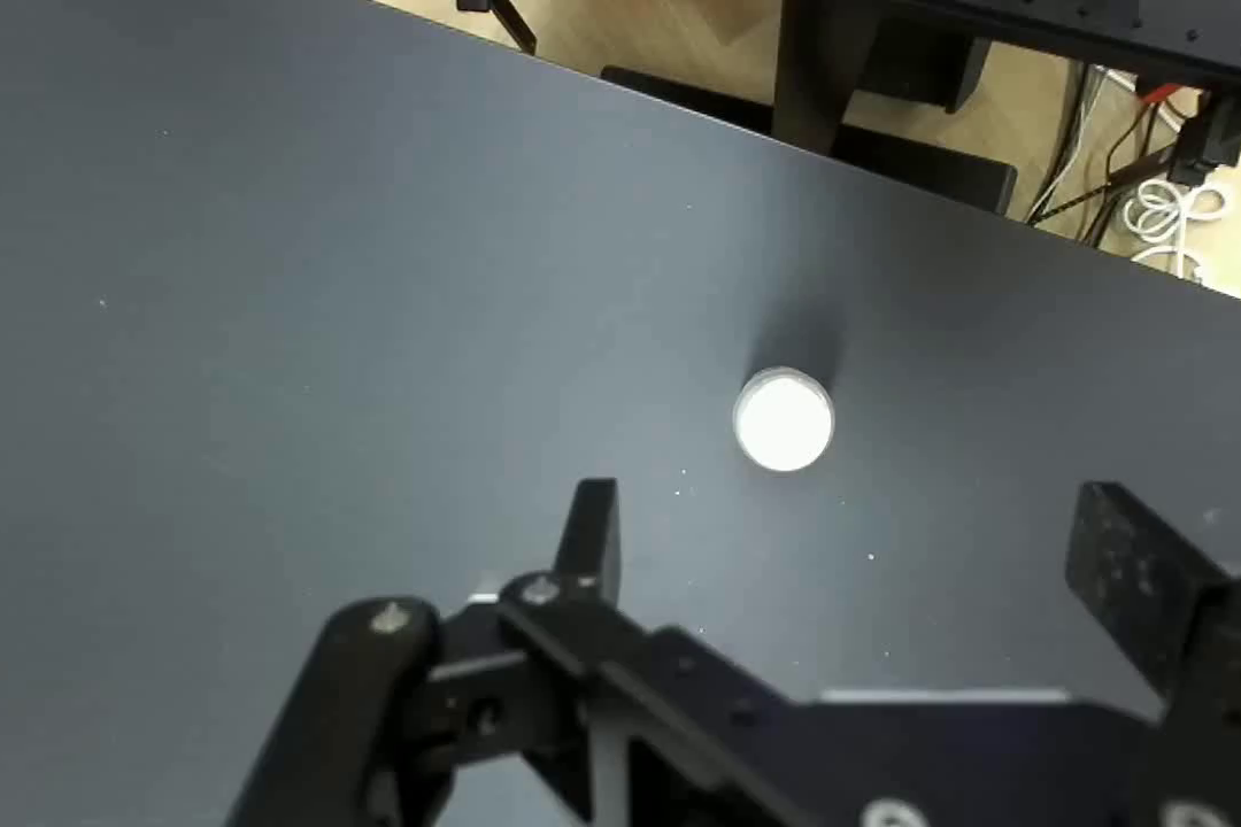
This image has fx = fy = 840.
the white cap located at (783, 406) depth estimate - 39.1 centimetres
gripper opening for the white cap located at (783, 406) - 4.6 centimetres
